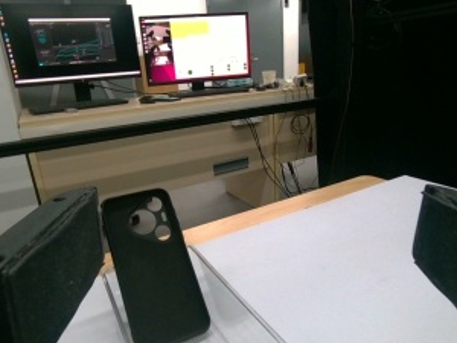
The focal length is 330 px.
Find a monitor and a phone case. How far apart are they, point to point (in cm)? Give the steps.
Monitor: at (195, 44), depth ≈ 179.3 cm
Phone case: at (168, 316), depth ≈ 33.7 cm
Difference across the image ≈ 86.9 cm
Depth difference = 179.3 - 33.7 = 145.6 cm
Total distance = sqrt(difference across the image^2 + depth difference^2) = sqrt(86.9^2 + 145.6^2) = 169.6 cm
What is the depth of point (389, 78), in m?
1.479
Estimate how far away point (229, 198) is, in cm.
229.6
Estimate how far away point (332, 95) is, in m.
1.506
